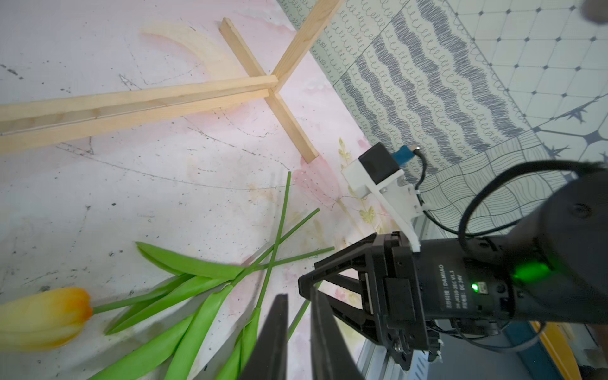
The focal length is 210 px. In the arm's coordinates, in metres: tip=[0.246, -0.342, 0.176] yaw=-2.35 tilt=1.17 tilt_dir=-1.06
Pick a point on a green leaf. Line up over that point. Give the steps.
Green leaf: at (188, 347)
Going straight down, the gripper lands at: (209, 328)
Error right in the image ≈ -0.018 m
Error up in the image ≈ -0.015 m
Image right, in the arm's axes = (cos(yaw), sin(yaw)) = (cos(-2.35), sin(-2.35)) = (-0.703, -0.711)
Image up, in the arm's axes = (-sin(yaw), cos(yaw)) = (0.711, -0.703)
Move = error right × image right + error up × image up = -0.018 × (-0.703, -0.711) + (-0.015) × (0.711, -0.703) = (0.002, 0.023) m
New position = tip + move = (0.246, -0.342) + (0.002, 0.023) = (0.248, -0.319) m
Length of the move = √(0.002² + 0.023²) = 0.023 m
Already lined up (within 0.02 m)? 0.023 ≥ 0.02, so no
